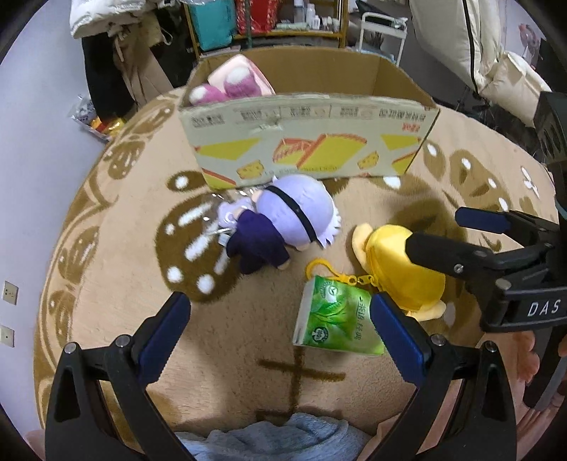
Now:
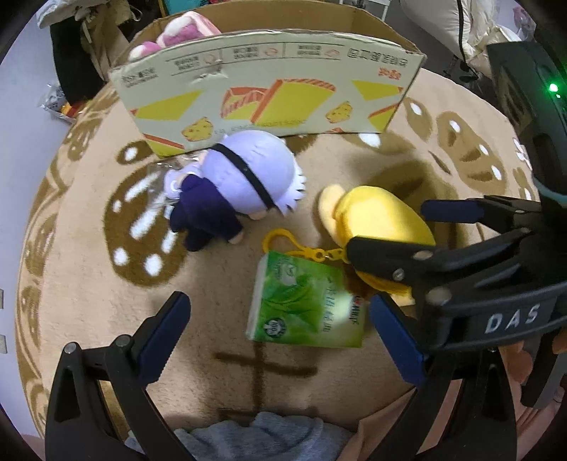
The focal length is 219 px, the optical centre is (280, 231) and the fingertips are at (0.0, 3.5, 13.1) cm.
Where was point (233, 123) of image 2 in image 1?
[281, 167]
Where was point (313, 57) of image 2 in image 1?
[352, 117]
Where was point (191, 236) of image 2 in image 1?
[245, 261]
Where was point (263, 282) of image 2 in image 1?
[311, 300]
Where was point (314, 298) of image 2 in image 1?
[349, 312]
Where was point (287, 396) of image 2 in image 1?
[319, 399]
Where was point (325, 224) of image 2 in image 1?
[357, 255]
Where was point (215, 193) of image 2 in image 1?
[270, 227]
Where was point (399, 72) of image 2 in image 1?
[418, 126]
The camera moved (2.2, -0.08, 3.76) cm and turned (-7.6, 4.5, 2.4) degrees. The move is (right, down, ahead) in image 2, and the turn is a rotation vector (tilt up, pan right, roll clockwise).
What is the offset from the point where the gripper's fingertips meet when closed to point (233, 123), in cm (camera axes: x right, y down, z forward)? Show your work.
In image 1: (281, 167)
Lens distortion: too large to triangulate
Depth ≈ 17.0 cm
Right of the camera ≈ -4.1 cm
Down from the camera ≈ -9.3 cm
Offset = (right, down, depth) - fingertips = (-4.1, -9.3, 17.0) - (0.0, 3.5, 13.1) = (-4.1, -12.8, 3.9) cm
Between the fingers? no
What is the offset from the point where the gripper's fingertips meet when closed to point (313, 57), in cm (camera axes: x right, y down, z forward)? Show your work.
In image 1: (352, 117)
Lens distortion: too large to triangulate
Depth ≈ 11.5 cm
Right of the camera ≈ 2.3 cm
Down from the camera ≈ -12.1 cm
Offset = (right, down, depth) - fingertips = (2.3, -12.1, 11.5) - (0.0, 3.5, 13.1) = (2.3, -15.6, -1.6) cm
Between the fingers? no
